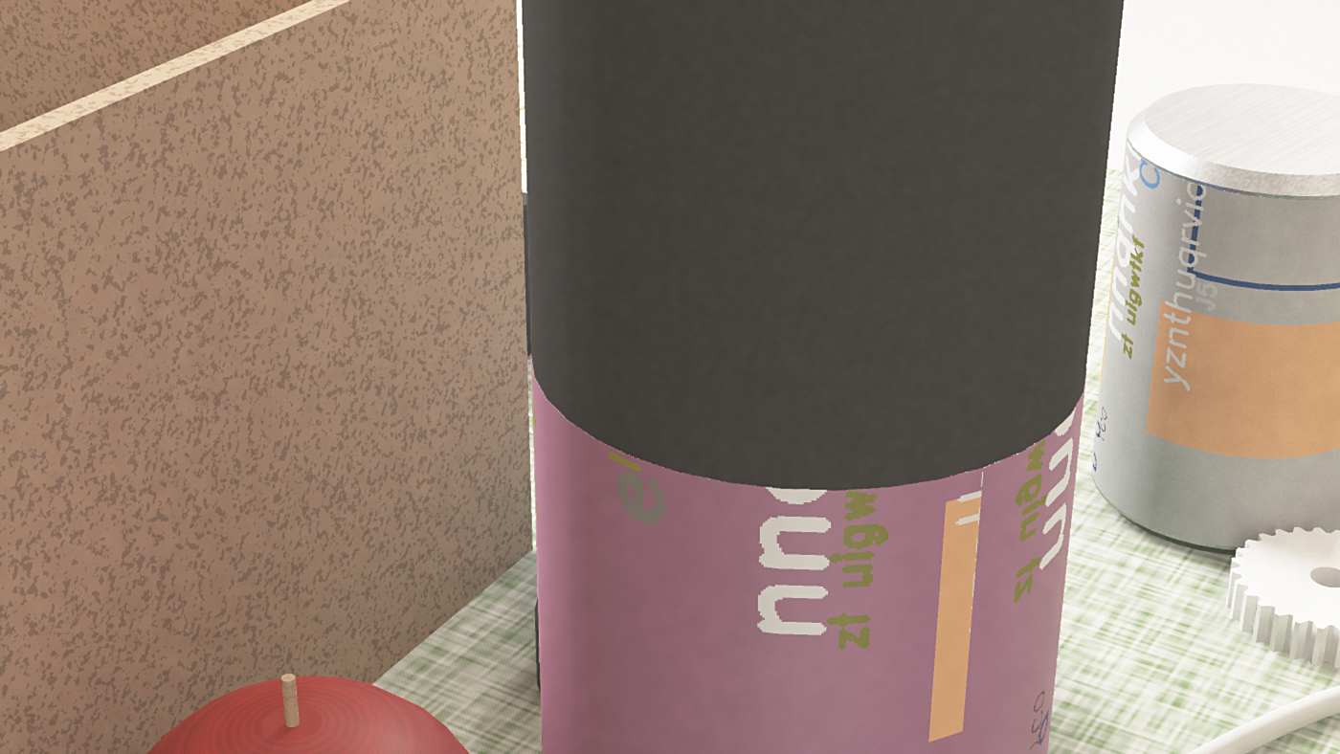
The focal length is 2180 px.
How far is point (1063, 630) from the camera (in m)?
0.55
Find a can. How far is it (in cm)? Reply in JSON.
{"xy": [1225, 319], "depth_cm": 55.2}
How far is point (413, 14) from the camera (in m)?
0.48
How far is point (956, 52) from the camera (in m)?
0.28
